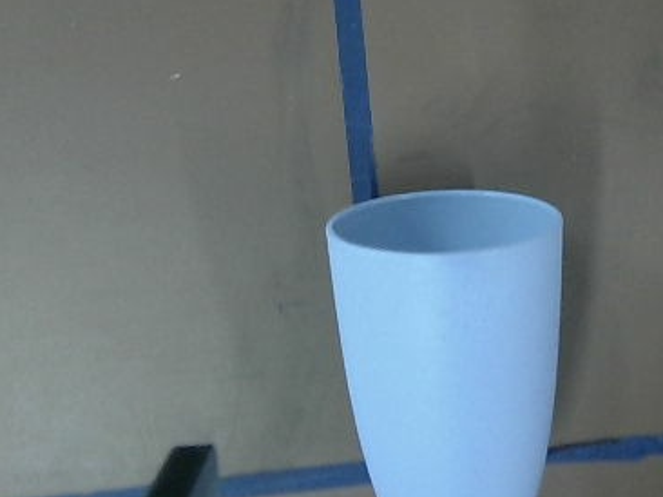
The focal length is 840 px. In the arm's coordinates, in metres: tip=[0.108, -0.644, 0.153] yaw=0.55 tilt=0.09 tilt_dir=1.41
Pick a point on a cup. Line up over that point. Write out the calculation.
Cup: pixel (444, 276)
Where the gripper would land: (431, 343)
Error right in the picture ≈ 0.004 m
Error up in the picture ≈ 0.021 m
Picture right, in the arm's axes = (cos(yaw), sin(yaw)) = (cos(0.55), sin(0.55)) = (0.853, 0.523)
Picture up, in the arm's axes = (-sin(yaw), cos(yaw)) = (-0.523, 0.853)
Move = error right × picture right + error up × picture up = 0.004 × (0.853, 0.523) + 0.021 × (-0.523, 0.853) = (-0.008, 0.020) m
New position = tip + move = (0.108, -0.644) + (-0.008, 0.020) = (0.100, -0.624) m
Distance to move = √((-0.008)² + 0.020²) = 0.022 m
Lined up before moving (within 0.02 m)? 0.022 ≥ 0.02, so no
